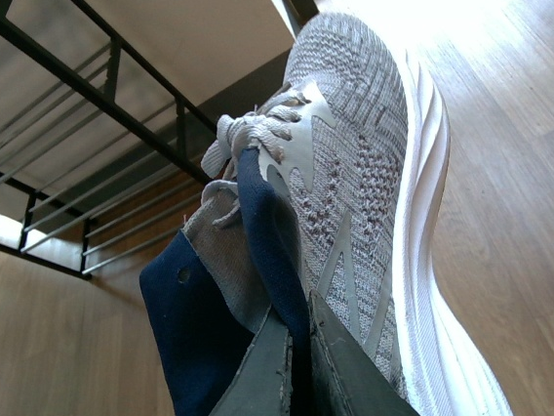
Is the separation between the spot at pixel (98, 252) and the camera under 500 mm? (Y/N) N
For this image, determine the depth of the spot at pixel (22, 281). That's 1140 mm.
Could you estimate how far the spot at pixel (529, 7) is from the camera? The depth is 719 mm.
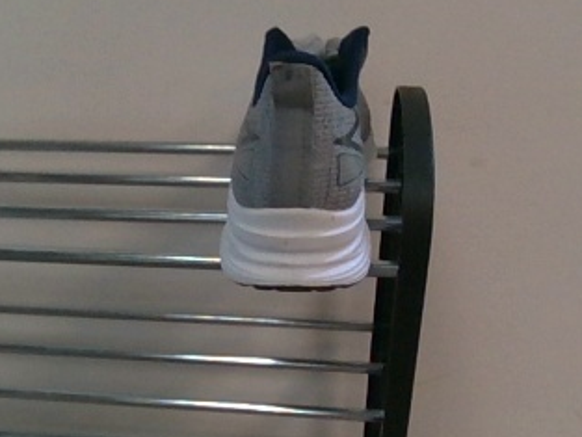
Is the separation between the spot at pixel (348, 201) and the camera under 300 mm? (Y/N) N
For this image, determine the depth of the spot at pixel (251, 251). That's 385 mm.
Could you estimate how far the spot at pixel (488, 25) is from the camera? The depth is 568 mm.
